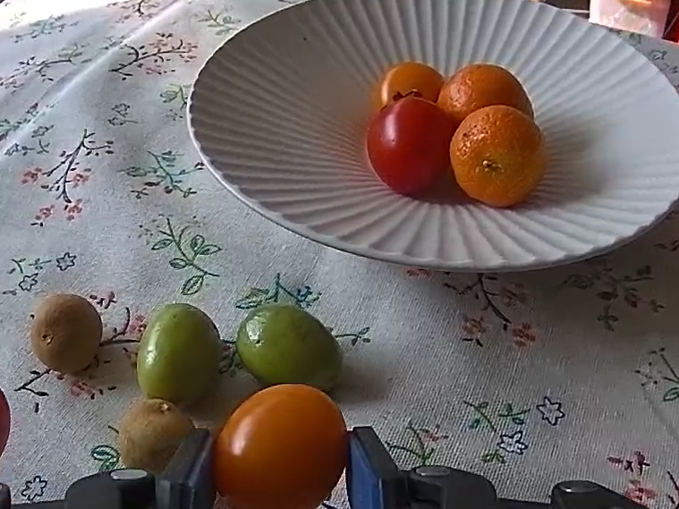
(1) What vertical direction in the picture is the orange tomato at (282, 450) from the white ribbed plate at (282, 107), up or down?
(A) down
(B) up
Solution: (A)
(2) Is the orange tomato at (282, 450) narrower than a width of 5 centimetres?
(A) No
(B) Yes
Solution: (B)
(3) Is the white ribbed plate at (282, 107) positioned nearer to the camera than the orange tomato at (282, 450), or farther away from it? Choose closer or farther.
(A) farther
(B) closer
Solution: (A)
